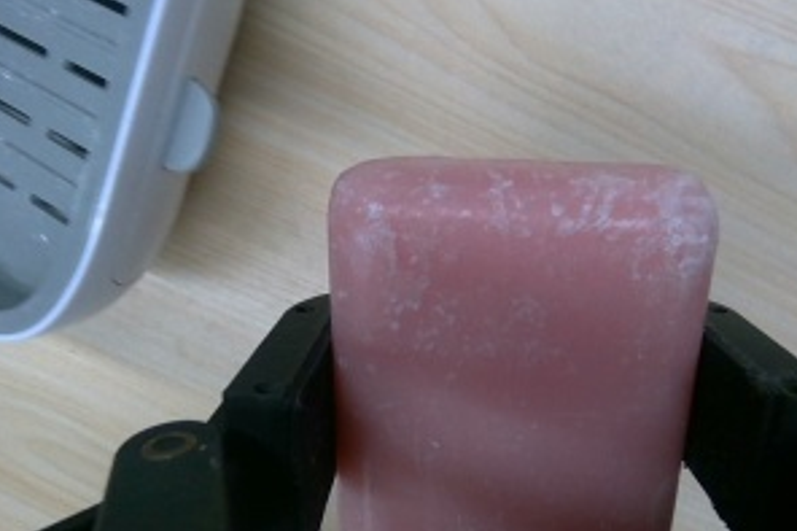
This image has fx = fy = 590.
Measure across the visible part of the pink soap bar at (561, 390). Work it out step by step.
Real span: about 4.9 cm
Opposite edges: (337, 390), (690, 390)
Apparent span = 690 - 337 = 353 px
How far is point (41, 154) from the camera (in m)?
0.14
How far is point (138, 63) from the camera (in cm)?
11.9
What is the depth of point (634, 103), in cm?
15.4
